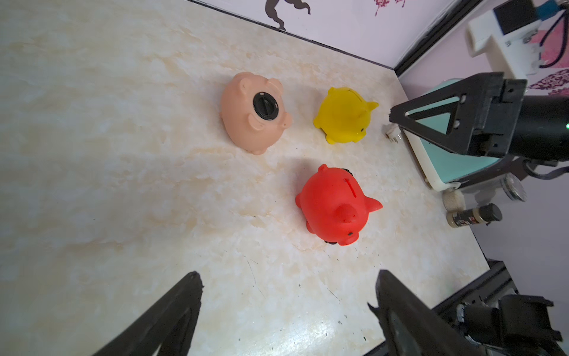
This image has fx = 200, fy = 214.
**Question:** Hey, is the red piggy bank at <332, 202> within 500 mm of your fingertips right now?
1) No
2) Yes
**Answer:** 2

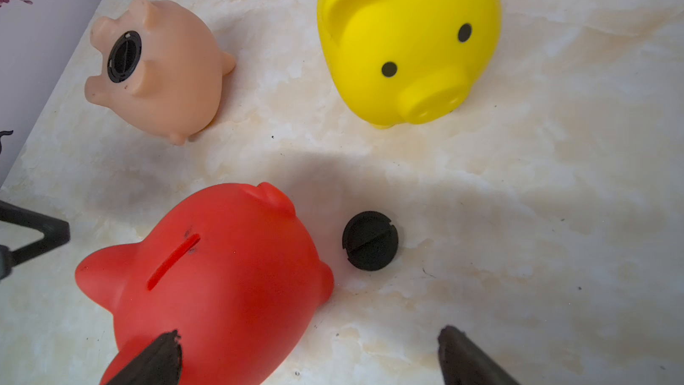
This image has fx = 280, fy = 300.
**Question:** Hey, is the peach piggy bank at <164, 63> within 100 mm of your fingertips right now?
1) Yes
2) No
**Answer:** 2

